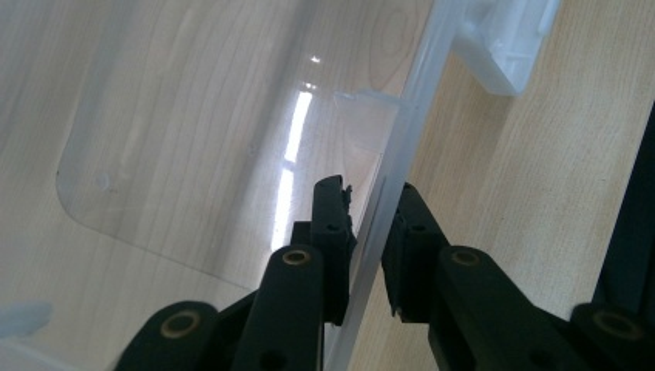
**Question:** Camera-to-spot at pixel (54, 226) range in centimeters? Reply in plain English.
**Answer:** The picture puts the spot at pixel (54, 226) at a depth of 19.4cm.

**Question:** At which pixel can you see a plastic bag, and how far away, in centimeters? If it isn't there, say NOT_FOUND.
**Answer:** NOT_FOUND

